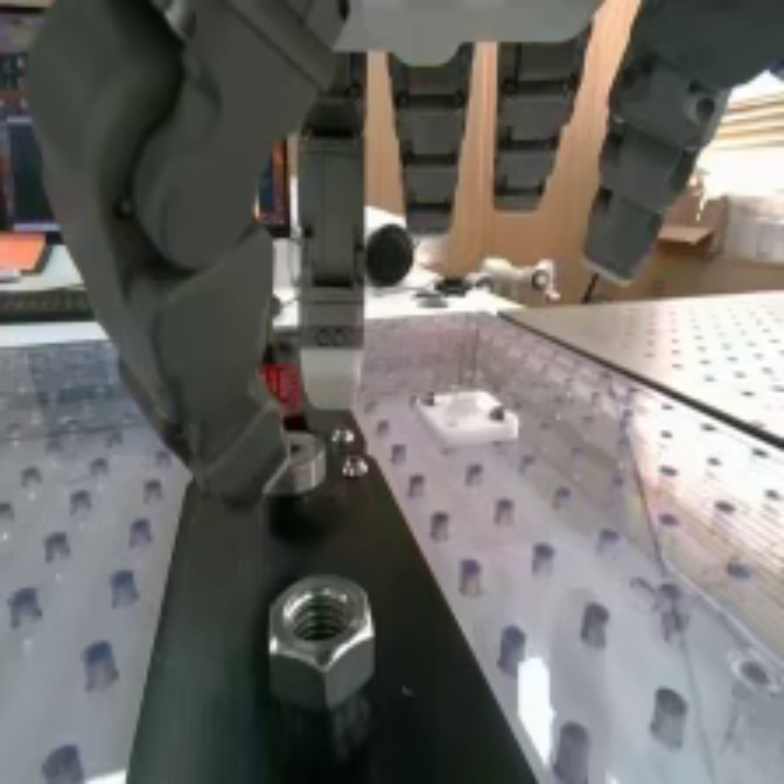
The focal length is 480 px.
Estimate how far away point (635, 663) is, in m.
0.112
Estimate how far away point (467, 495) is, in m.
0.175
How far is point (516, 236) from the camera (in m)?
2.785
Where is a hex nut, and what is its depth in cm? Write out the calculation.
Location: (327, 656)
Edge pixels: (271, 644), (372, 644)
Span in the image = 372 - 271 = 101 px
Real span ≈ 1.7 cm
Distance from the camera = focal length * real span / span in the image = 480 * 1.7 / 101 = 8.1 cm
